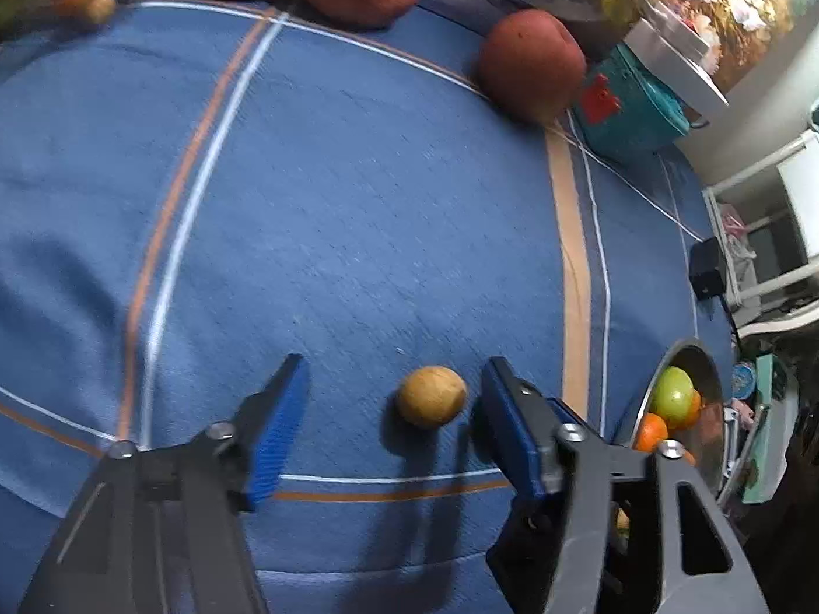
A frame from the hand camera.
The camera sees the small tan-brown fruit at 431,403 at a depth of 12 cm.
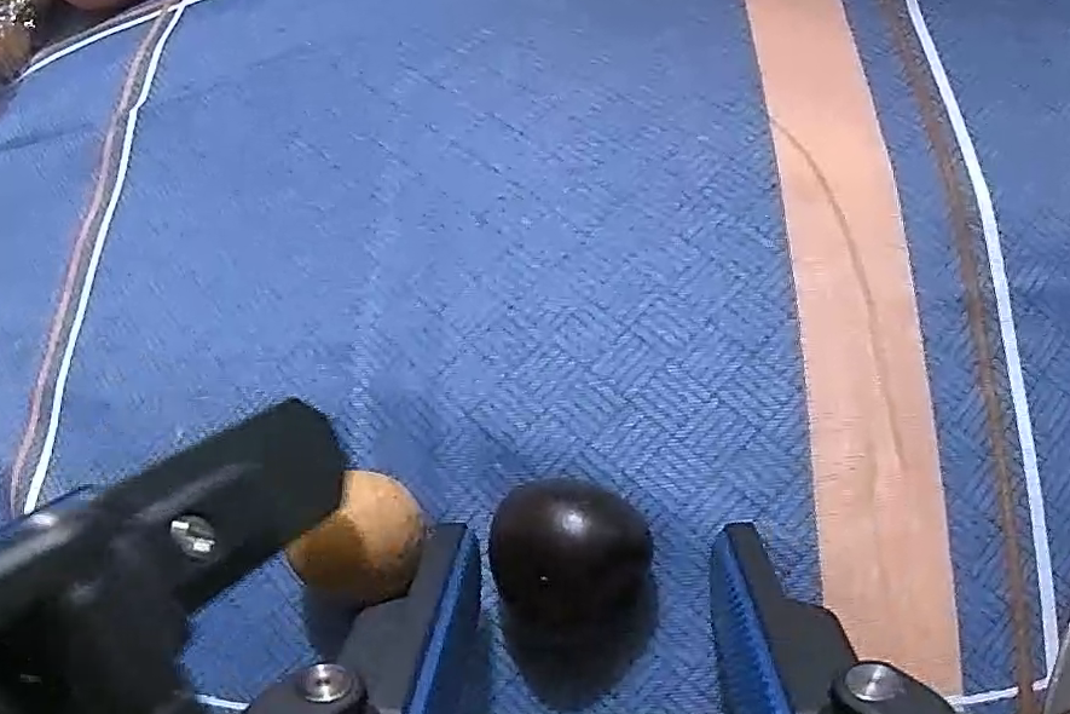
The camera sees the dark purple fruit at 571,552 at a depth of 11 cm.
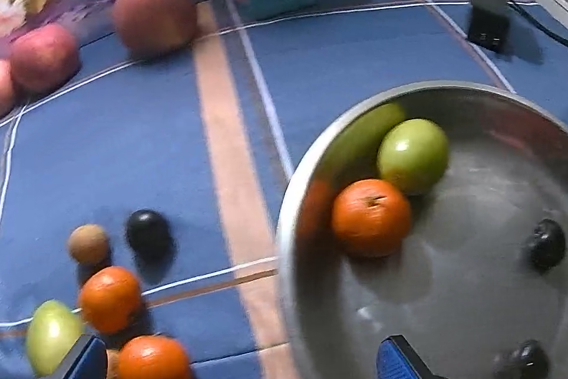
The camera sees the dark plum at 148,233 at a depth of 20 cm.
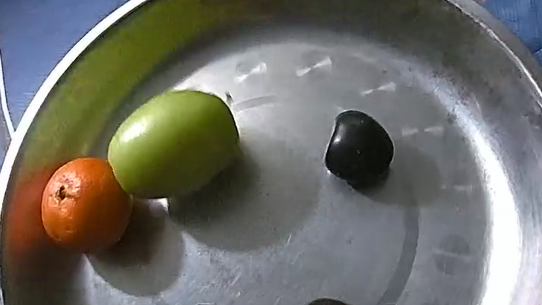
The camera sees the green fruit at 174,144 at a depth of 16 cm.
